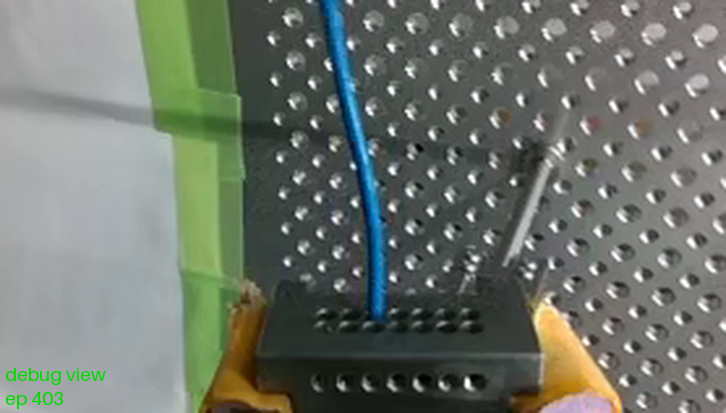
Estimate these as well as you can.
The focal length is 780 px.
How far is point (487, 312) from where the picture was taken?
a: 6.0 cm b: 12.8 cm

b: 12.8 cm

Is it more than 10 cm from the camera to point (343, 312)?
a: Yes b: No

a: Yes

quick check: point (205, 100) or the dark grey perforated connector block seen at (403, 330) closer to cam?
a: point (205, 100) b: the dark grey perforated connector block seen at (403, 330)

b: the dark grey perforated connector block seen at (403, 330)

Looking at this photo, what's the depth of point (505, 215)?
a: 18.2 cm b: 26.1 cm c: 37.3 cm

c: 37.3 cm

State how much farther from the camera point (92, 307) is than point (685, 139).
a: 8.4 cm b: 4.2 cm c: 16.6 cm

c: 16.6 cm

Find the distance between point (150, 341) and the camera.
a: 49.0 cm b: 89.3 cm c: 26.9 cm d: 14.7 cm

a: 49.0 cm

